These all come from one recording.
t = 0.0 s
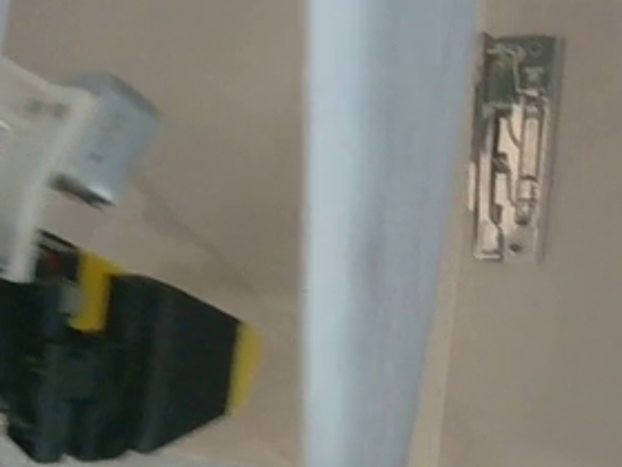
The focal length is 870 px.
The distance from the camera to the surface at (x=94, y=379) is 28 cm.
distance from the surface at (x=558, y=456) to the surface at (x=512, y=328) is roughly 6 cm
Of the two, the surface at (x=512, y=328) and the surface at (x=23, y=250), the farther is the surface at (x=512, y=328).
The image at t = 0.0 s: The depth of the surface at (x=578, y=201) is 37 cm.
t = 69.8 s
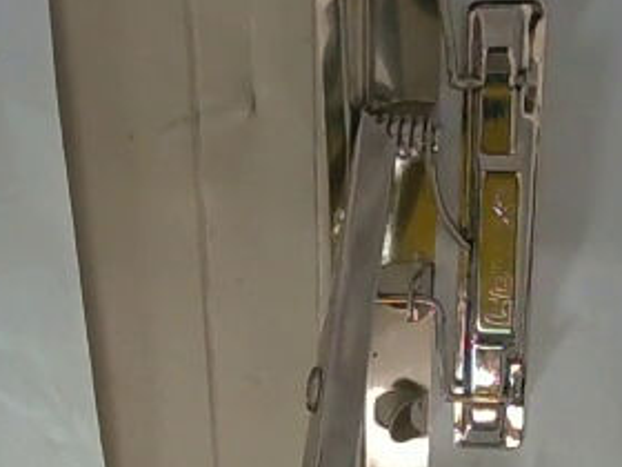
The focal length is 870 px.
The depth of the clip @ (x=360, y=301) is 11 cm.
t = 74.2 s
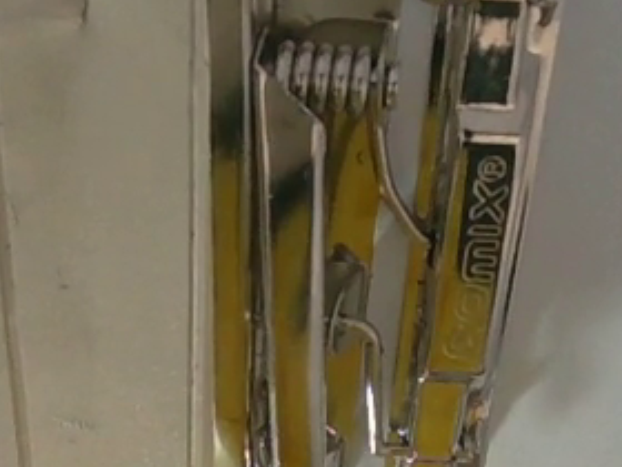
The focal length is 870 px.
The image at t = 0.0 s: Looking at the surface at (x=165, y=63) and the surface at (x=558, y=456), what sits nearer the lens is the surface at (x=558, y=456).
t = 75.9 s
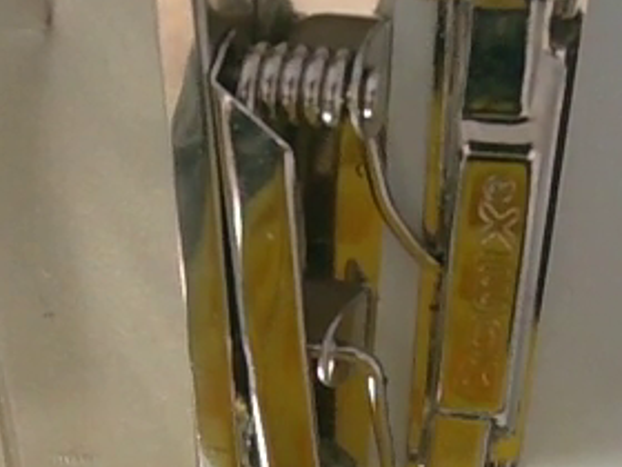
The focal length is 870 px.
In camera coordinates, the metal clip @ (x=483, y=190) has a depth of 7 cm.
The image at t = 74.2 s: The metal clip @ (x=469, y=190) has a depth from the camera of 8 cm.
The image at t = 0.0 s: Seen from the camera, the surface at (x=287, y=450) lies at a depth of 39 cm.
